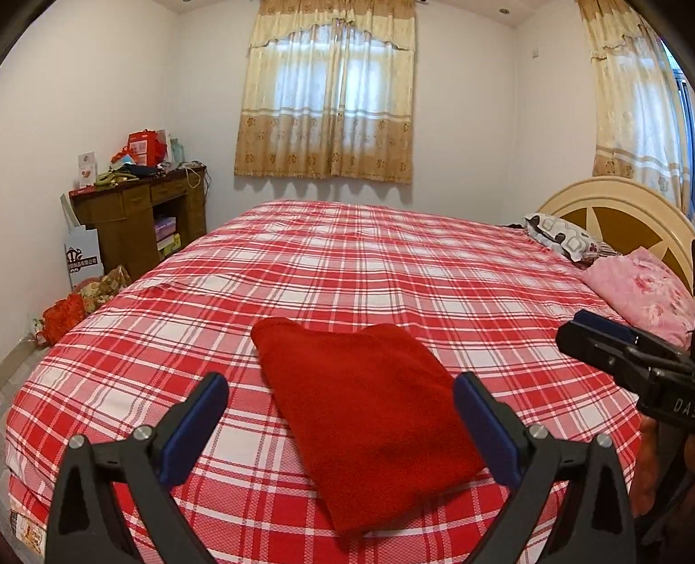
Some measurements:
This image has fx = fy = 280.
Q1. Which sits closer to the camera, the spot at [223, 303] or the spot at [387, 63], in this frame?
A1. spot at [223, 303]

Q2. Answer this for the image: the spot at [221, 465] closer to the camera than the spot at [226, 216]?
A2. yep

Q3. Need depth of the spot at [347, 460] from the camera. Measure in mm. Just the number.
A3. 189

Q4. Where along the depth axis is the spot at [458, 184], counting from the camera, in mm? Just the number.
A4. 2156

